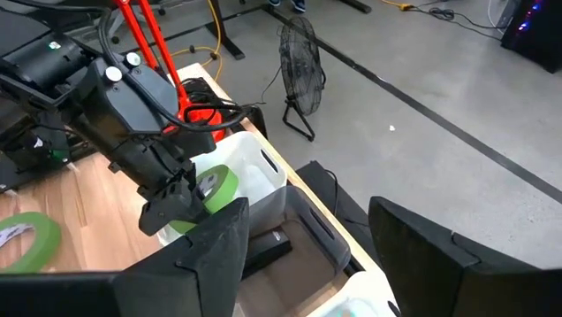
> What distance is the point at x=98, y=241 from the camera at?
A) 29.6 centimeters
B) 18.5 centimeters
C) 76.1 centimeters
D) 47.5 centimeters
D
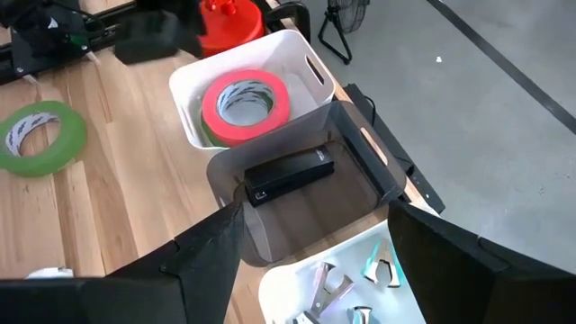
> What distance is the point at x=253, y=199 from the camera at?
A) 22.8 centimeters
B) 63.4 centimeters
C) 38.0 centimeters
C
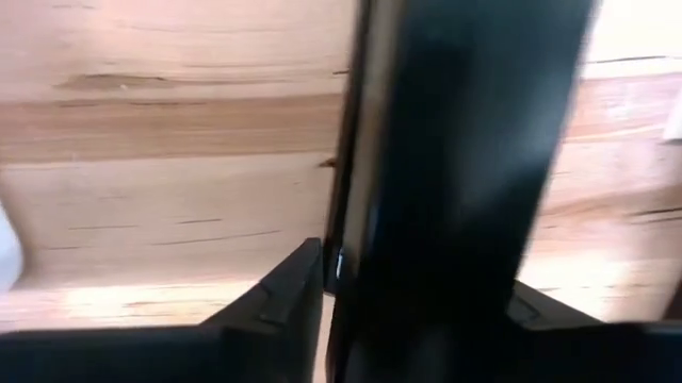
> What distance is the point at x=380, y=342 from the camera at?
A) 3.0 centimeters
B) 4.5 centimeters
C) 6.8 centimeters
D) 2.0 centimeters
C
